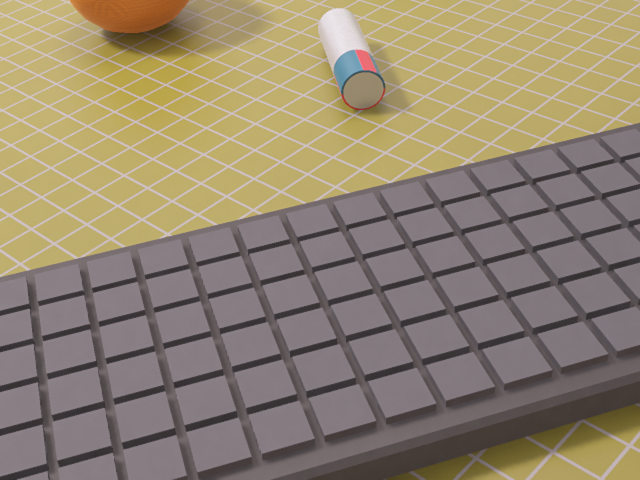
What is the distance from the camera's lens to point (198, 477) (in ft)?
0.93

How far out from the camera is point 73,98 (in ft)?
1.65

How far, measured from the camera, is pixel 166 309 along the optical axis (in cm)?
34.4

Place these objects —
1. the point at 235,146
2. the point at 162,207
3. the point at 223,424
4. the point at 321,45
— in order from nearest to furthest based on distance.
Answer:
1. the point at 223,424
2. the point at 162,207
3. the point at 235,146
4. the point at 321,45

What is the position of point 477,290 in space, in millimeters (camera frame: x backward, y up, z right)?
(-336, -17, 53)

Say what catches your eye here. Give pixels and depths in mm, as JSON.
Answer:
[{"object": "battery", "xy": [351, 60], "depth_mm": 466}]

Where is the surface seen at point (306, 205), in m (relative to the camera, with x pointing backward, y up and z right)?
(-0.388, 0.013, -0.005)

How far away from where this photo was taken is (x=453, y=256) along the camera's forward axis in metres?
0.35

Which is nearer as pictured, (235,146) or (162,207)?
(162,207)

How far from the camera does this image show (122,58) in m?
0.53

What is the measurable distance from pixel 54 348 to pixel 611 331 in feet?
0.59

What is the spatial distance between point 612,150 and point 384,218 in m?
0.10

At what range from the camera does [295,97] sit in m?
0.48

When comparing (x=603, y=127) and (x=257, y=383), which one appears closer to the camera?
(x=257, y=383)

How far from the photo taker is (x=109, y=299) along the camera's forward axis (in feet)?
1.14

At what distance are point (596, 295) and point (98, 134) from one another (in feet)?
0.82

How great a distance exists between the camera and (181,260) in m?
0.36

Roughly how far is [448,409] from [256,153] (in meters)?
0.19
